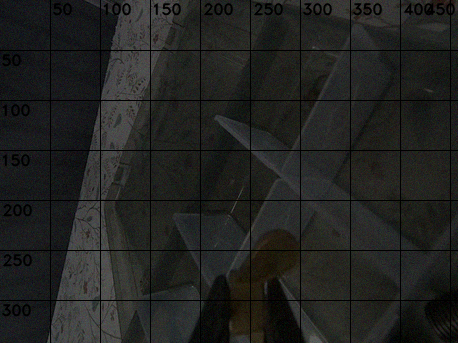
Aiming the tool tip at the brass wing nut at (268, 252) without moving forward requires 0.7 centimeters right and 1.7 centimeters up.
